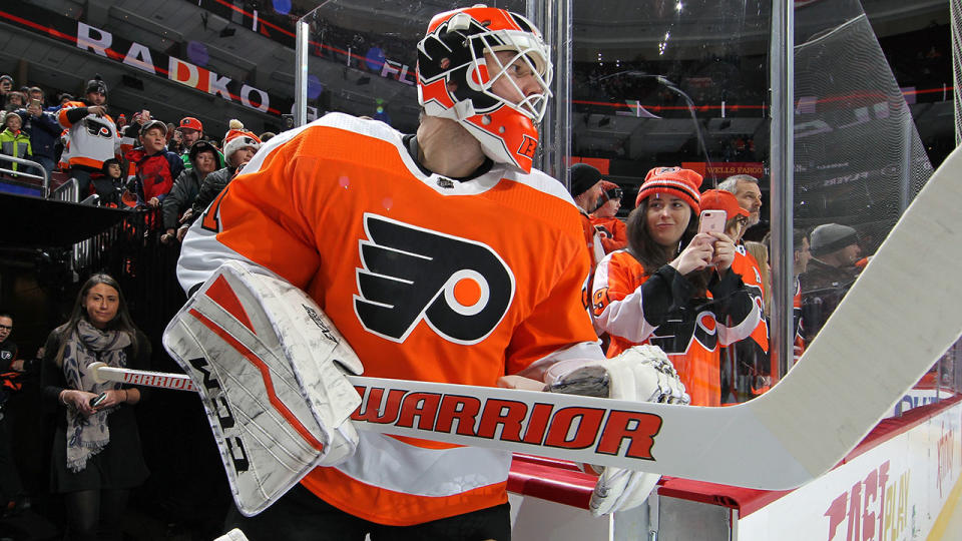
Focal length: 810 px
the woman holding phone at (673, 286) breadth ... 0.4 m
Euclidean the orange flyers jersey at (410, 288)–the hockey stick shaft at (480, 415) ... 0.4 m
the goalie glove at (266, 380) length estimate ... 0.4 m
the hockey stick shaft measured width ... 0.1 m
